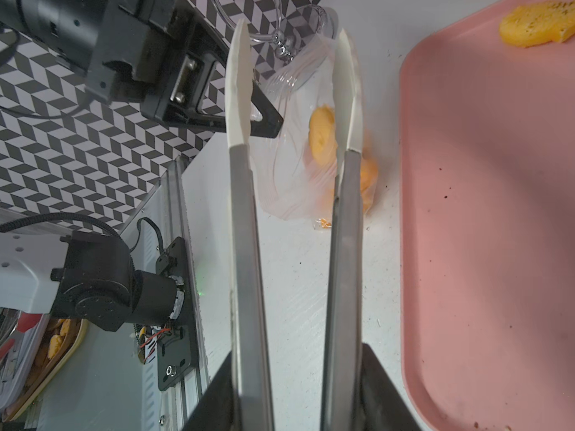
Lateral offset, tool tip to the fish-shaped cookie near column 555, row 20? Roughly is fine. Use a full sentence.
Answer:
Lining my fingers up with the fish-shaped cookie near column 555, row 20 takes a sideways move of 19 cm right.
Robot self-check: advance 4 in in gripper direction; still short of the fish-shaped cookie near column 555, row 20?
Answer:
Yes
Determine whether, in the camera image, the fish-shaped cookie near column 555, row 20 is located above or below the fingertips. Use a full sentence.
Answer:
In the camera image, the fish-shaped cookie near column 555, row 20 is above the fingertips.
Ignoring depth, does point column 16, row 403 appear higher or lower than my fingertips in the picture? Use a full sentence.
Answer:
Point column 16, row 403 is lower in the picture.
